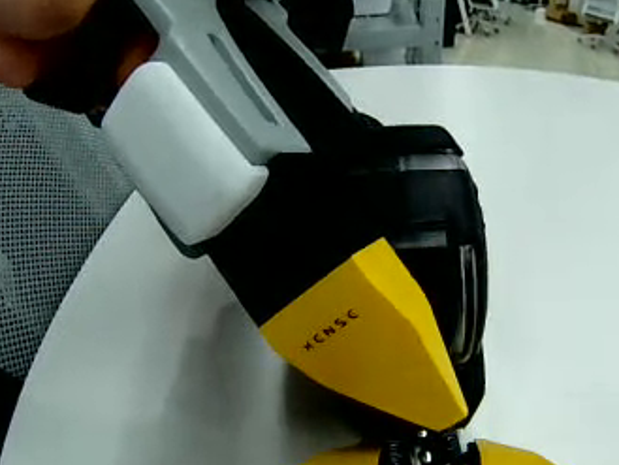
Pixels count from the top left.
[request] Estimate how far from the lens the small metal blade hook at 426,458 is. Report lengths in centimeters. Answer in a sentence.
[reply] From the viewpoint of this photo, the small metal blade hook at 426,458 is 10.8 centimeters away.
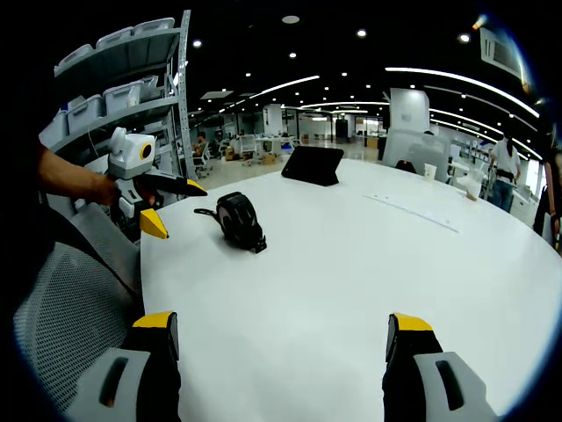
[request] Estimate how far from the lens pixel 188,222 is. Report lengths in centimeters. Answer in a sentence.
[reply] From the viewpoint of this photo, pixel 188,222 is 42.1 centimeters away.
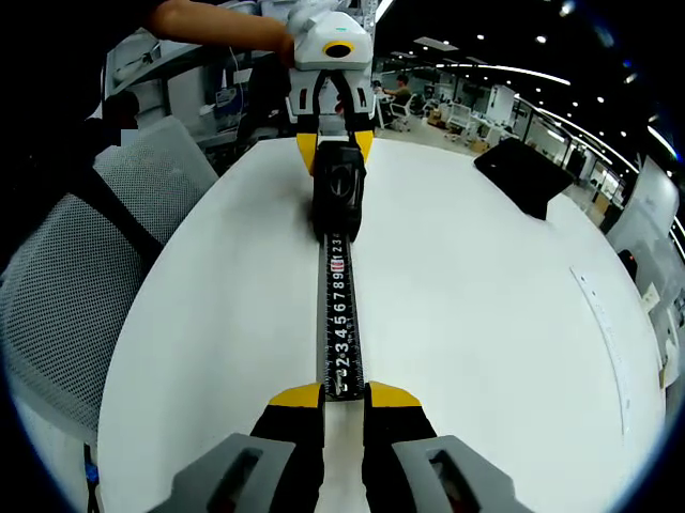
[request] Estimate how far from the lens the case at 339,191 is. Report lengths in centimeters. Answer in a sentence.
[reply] From the viewpoint of this photo, the case at 339,191 is 19.0 centimeters away.
